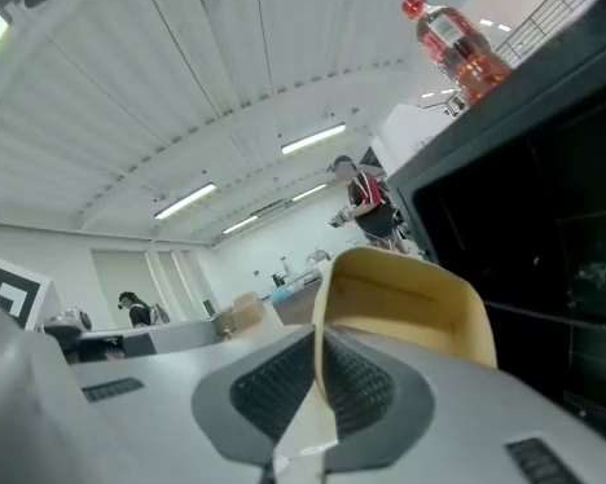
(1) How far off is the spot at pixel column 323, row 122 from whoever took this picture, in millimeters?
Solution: Depth: 2769 millimeters.
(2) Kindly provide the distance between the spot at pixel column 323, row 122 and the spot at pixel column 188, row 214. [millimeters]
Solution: Roughly 2906 millimeters in a straight line.
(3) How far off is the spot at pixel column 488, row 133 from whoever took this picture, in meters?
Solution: Roughly 0.077 meters.
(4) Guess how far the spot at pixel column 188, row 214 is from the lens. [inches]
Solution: Looks like 135.7 inches.
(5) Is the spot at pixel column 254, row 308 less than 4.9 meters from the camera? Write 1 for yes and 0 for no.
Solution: 1
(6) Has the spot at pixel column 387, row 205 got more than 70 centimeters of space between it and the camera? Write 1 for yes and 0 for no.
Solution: 1
